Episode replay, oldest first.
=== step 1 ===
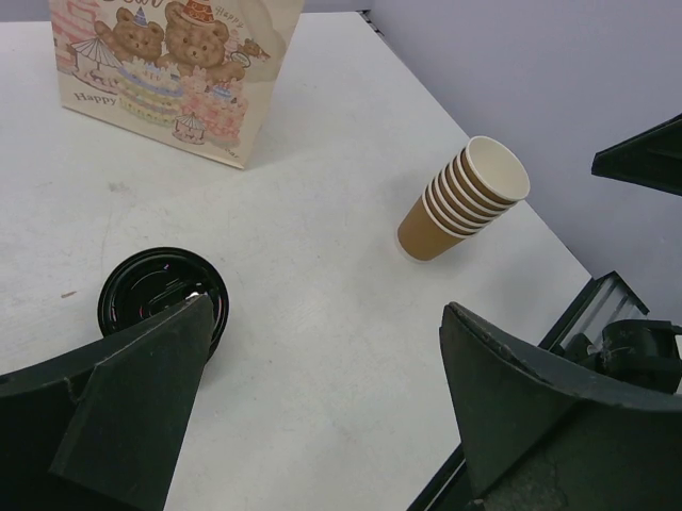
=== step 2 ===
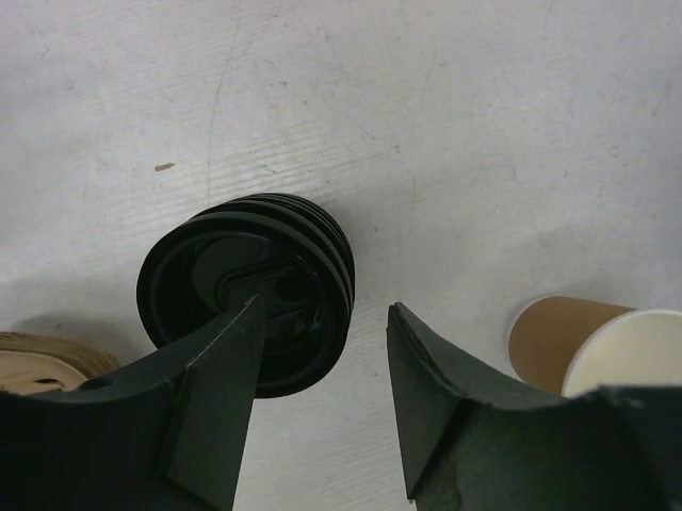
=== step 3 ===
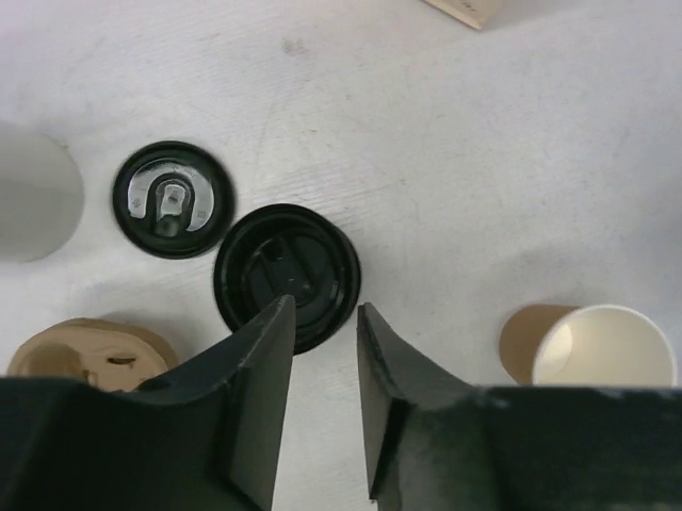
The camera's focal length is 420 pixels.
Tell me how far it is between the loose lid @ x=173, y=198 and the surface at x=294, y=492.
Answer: approx. 257 mm
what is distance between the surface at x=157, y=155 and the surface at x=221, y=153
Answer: approx. 48 mm
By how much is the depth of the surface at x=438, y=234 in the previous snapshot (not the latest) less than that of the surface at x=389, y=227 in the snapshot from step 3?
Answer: 57 mm
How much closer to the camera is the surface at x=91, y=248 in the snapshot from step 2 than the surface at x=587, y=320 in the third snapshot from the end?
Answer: 400 mm
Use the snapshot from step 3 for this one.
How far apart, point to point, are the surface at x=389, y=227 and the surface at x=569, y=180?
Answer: approx. 151 mm
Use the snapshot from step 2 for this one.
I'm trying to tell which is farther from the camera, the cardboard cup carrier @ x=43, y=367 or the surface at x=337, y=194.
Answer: the surface at x=337, y=194
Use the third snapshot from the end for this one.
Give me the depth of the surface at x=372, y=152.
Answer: approx. 653 mm
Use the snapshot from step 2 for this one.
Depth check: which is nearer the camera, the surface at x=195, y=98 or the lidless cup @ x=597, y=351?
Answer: the lidless cup @ x=597, y=351
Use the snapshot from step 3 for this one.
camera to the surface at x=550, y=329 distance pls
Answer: approx. 252 mm
